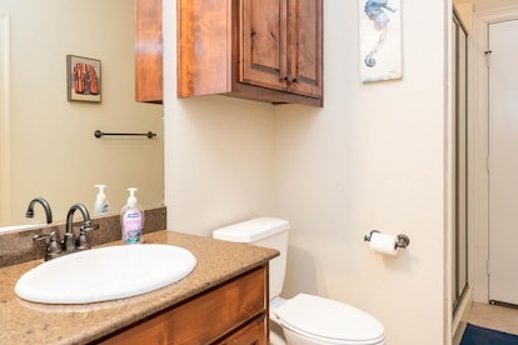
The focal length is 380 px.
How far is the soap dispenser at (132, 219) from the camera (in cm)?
129.9
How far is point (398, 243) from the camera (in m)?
1.820
